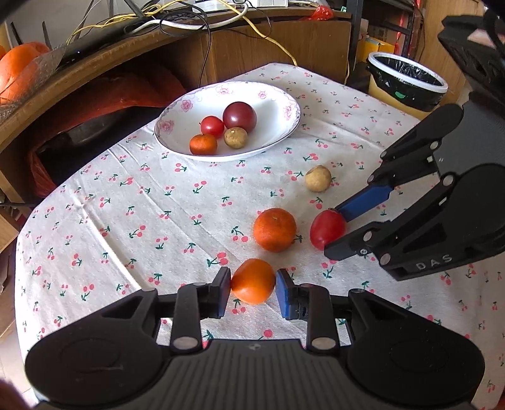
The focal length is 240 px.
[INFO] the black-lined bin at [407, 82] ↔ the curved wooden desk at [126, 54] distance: 58.6 cm
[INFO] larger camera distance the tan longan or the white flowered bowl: The white flowered bowl
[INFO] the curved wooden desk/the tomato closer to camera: The tomato
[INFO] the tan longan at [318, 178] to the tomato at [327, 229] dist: 5.7 cm
